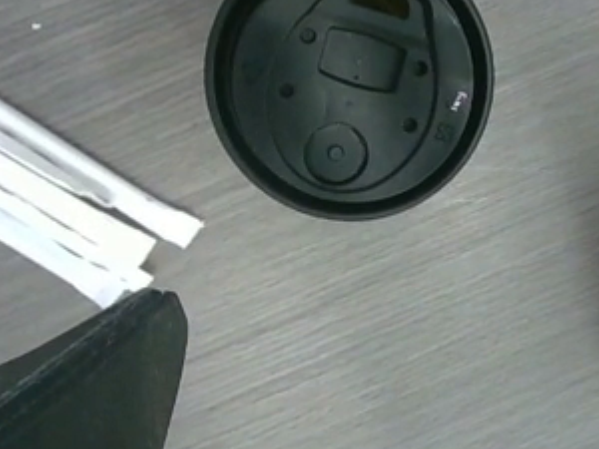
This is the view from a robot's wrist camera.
What's the straight distance from the takeout coffee near <348, 74> over to pixel <506, 90>? Give it in centimetres. A rough figure will do. Return JSON.
Answer:
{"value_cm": 12}
the depth at pixel <506, 90>? Give it in centimetres. A rough figure will do. Return JSON.
Answer:
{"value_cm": 33}
how far away is the takeout coffee near <348, 74> from the camera in this shot
Give it in centimetres. A rough figure will do. Return JSON.
Answer:
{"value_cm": 23}
how far away is pixel <468, 282> from the camera in this shot
Give it in centimetres. A rough figure will do. Return JSON.
Answer:
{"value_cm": 36}
I want to know how far pixel <522, 268> is from pixel <70, 34>. Give it in centimetres. A rough figure will do. Return JSON.
Answer:
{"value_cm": 22}
